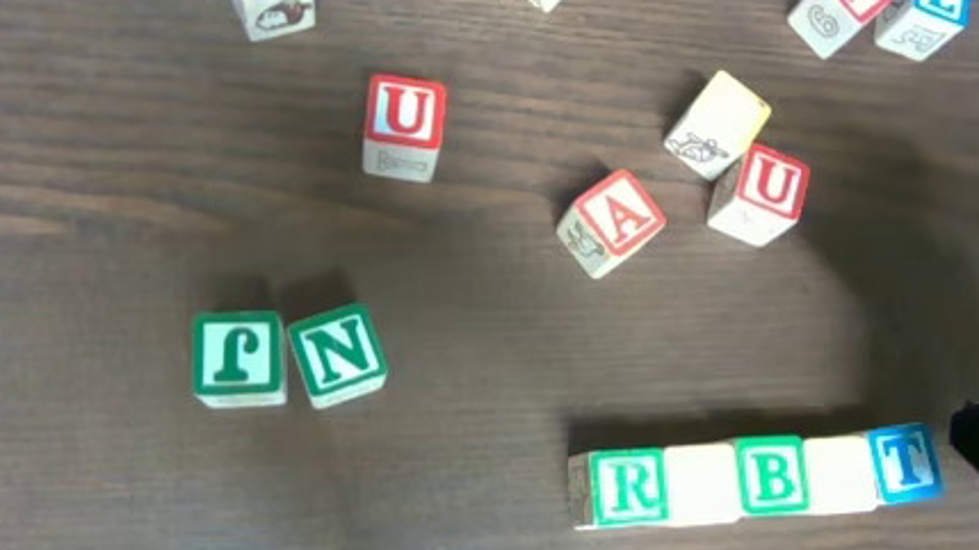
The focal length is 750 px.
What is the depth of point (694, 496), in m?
0.281
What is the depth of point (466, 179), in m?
0.326
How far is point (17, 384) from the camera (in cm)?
27.4
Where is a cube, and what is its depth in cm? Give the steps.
Position in the image: (610, 220)
Endpoints: (571, 251), (647, 194)
Span in the image = sqrt((647 - 571)^2 + (251 - 194)^2) = 95 px
True span ≈ 4.0 cm
Depth = focal length * true span / span in the image = 750 * 4.0 / 95 = 31.6 cm
